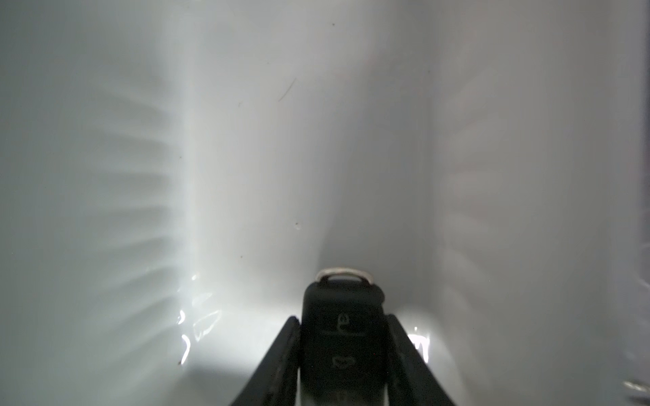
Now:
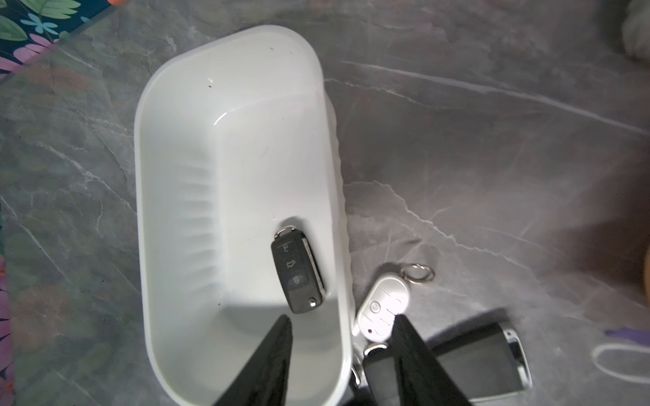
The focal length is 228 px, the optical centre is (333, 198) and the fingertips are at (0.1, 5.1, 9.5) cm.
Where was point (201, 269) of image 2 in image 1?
[146, 307]
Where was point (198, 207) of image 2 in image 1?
[145, 184]
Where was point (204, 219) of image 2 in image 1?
[156, 209]
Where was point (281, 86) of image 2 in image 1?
out of view
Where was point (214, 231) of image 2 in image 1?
[174, 232]
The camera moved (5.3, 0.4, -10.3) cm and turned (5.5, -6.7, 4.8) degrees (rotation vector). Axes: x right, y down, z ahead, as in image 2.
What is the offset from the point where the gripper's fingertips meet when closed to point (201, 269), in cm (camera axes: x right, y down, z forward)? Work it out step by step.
Same point in image 1: (146, 307)
Lens distortion: small
Corrected for the turn = (146, 307) rotated by (-5.5, 6.7, -4.8) degrees = (189, 339)
Parallax in y = 339 − 269 = 70 px
Pixels from centre = 339 − 198 = 141 px
Depth = (focal length × move down − pixels from centre × move ahead) / parallax = (228 × 0.4 − 141 × (-10.3)) / 70 = (91.2 − (-1452.3)) / 70 = 1543.5 / 70 = 22.1 cm
Right of the camera ≈ -12.9 cm
Down from the camera ≈ 6.4 cm
From the fingertips = (right, down, depth) − fingertips = (-12.9, 6.4, 22.1) − (0.1, 5.1, 9.5) = (-13.0, 1.3, 12.6) cm
Between the fingers? no
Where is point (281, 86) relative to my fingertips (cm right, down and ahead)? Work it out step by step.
Same point in image 1: out of view, so can't triangulate
Depth ≈ 21.0 cm
Right of the camera ≈ -4.8 cm
Down from the camera ≈ -9.6 cm
From the fingertips = (right, down, depth) − fingertips = (-4.8, -9.6, 21.0) − (0.1, 5.1, 9.5) = (-4.9, -14.7, 11.5) cm
Between the fingers? no
